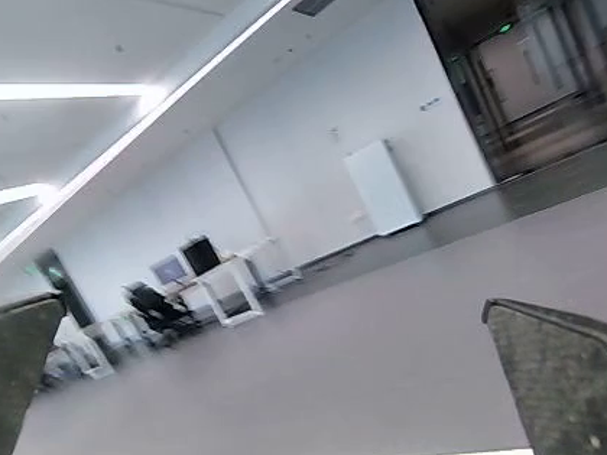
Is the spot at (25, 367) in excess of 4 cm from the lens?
yep

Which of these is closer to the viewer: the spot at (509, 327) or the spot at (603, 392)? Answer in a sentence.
Between the spot at (509, 327) and the spot at (603, 392), the one that comes first in depth is the spot at (603, 392).

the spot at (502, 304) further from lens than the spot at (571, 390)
yep

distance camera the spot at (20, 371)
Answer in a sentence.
The spot at (20, 371) has a depth from the camera of 7 cm.

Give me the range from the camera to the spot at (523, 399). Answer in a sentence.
The spot at (523, 399) sits 8 cm from the camera.

